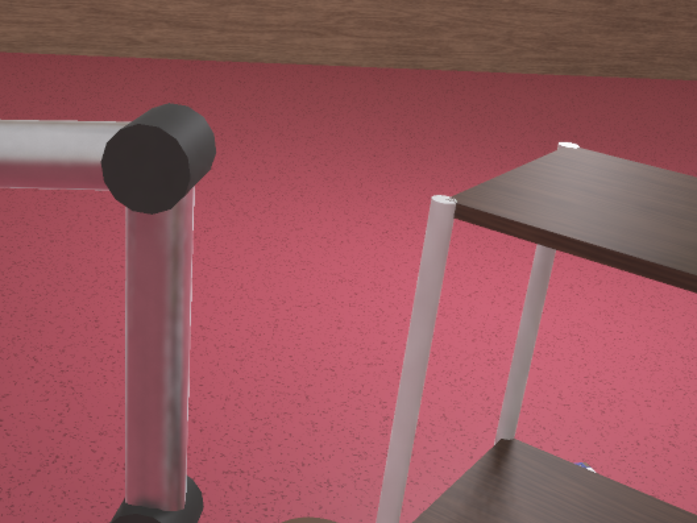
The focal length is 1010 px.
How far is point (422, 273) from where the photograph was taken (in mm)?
607

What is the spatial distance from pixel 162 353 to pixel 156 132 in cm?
19.0

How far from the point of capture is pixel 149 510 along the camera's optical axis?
2.852 feet

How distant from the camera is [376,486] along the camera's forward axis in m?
1.215

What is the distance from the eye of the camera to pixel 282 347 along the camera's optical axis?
152.2 centimetres

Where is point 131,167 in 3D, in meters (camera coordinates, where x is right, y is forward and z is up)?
(-0.164, 0.752, 0.071)

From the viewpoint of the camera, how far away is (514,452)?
0.829 m

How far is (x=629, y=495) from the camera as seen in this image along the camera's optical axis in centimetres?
79.4

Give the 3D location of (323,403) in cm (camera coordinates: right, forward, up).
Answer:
(-3.5, 138.1, -19.4)

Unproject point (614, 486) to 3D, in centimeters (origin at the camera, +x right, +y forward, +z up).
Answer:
(20.6, 80.3, -17.5)

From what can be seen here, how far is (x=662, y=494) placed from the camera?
129.2cm

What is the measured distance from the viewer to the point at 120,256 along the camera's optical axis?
176.2cm

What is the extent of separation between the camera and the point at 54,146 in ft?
2.498
